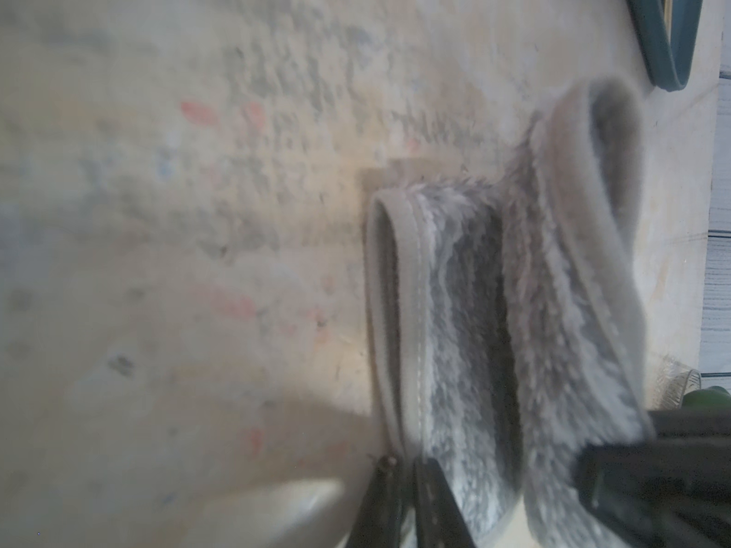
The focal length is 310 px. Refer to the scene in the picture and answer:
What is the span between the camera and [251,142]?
6.6cm

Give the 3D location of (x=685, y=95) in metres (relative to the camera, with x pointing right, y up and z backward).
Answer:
(0.308, 0.162, -0.274)

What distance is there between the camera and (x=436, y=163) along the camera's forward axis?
0.313ft

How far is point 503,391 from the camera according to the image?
9.2 centimetres

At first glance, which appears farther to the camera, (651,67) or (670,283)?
(670,283)

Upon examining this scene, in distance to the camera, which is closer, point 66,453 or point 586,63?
point 66,453

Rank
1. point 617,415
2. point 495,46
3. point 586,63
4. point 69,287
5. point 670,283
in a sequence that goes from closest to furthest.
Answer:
point 69,287, point 617,415, point 495,46, point 586,63, point 670,283

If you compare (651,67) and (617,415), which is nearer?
(617,415)

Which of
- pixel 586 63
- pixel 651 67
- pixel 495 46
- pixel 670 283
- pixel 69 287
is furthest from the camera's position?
pixel 670 283

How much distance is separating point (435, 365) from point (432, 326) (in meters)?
0.010

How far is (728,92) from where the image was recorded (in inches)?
15.55

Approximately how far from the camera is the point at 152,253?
58 mm

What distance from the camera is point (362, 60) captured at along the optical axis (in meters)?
0.079

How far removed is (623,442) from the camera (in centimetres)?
7.4

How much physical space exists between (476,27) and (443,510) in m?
0.133

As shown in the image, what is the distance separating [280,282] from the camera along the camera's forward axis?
7.1cm

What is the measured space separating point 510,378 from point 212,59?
107 mm

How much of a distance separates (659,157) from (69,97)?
34.9 centimetres

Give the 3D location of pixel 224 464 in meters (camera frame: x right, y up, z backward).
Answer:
(-0.029, -0.037, -0.066)

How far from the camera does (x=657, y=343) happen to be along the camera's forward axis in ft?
0.887

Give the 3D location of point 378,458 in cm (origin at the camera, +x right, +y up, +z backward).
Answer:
(0.4, -5.0, -8.8)

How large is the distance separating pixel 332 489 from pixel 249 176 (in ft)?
0.246
